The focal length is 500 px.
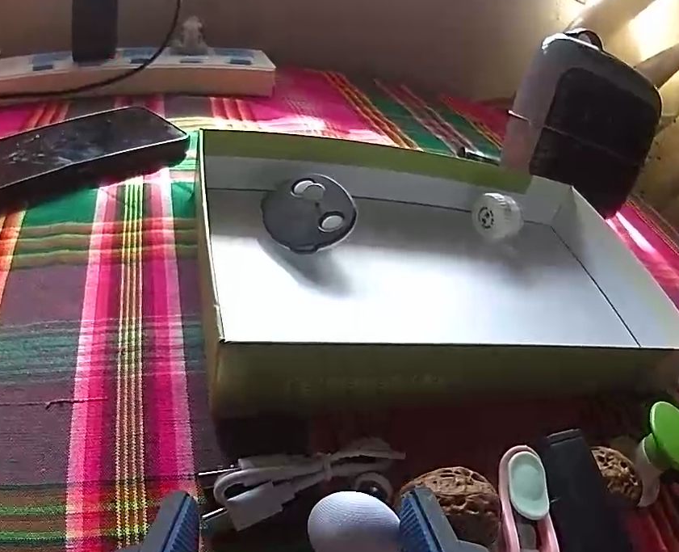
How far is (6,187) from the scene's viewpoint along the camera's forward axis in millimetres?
210

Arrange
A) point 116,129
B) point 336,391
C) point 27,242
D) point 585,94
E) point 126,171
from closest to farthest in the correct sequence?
1. point 336,391
2. point 27,242
3. point 126,171
4. point 116,129
5. point 585,94

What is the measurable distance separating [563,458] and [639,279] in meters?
0.16

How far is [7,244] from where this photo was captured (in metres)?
0.19

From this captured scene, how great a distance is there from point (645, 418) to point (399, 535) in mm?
172

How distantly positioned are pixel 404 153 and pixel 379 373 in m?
0.15

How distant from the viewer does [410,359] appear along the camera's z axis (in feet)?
0.49

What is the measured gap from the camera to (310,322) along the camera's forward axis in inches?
7.60

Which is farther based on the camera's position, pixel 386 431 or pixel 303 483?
pixel 386 431

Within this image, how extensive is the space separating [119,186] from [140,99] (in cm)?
15.1

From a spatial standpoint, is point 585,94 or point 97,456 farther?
point 585,94

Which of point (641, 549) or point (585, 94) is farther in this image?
point (585, 94)

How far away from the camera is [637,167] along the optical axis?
0.34 metres

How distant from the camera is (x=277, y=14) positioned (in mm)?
514

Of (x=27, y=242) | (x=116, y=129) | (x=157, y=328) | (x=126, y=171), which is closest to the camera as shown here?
(x=157, y=328)

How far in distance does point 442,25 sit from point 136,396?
589 mm

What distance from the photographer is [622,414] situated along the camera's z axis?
20.3cm

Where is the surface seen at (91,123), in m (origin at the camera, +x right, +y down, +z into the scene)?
(-0.153, -0.104, 0.280)

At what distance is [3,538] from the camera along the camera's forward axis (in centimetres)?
9.9

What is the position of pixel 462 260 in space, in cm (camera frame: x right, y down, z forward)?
(6.5, -0.9, 25.9)

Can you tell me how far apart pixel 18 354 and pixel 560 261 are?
0.29 metres

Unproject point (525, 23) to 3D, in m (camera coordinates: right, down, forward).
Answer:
(0.256, -0.358, 0.592)

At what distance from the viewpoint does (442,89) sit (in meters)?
0.62
